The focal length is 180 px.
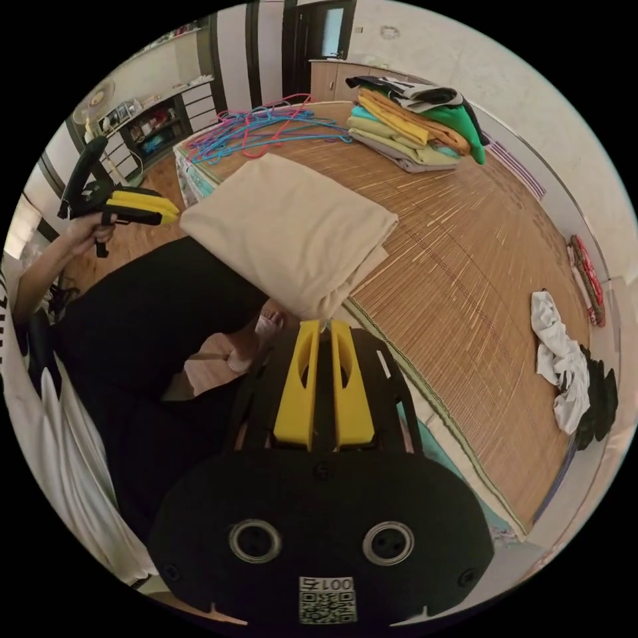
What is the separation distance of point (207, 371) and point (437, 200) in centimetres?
119.9

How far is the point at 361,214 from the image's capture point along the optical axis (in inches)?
10.64

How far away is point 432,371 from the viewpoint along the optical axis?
253mm

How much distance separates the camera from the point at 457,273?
31.4 cm

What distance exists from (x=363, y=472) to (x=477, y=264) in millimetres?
504

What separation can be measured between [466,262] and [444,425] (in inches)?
13.60

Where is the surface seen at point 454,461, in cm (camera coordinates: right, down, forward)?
(24.1, 24.5, 22.5)

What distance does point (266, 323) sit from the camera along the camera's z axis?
2.940ft

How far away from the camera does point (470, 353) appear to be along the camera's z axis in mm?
270

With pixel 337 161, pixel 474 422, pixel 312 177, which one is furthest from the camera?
pixel 337 161

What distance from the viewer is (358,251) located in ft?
0.805

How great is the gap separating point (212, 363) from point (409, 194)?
3.565 feet

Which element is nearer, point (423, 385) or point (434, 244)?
point (423, 385)

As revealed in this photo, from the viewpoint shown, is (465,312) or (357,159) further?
(357,159)

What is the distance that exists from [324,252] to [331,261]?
0.058 ft

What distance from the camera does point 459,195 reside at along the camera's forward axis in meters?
0.415

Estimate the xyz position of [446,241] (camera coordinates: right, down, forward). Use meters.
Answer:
(0.285, -0.188, 0.337)

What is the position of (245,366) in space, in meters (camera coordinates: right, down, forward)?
(-0.367, 0.204, 0.856)

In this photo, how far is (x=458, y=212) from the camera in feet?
1.255

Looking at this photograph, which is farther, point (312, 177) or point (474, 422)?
point (312, 177)

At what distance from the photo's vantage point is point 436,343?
0.266 metres

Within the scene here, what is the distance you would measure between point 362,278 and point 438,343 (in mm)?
165

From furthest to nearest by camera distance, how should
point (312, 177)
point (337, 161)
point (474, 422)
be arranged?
point (337, 161), point (312, 177), point (474, 422)
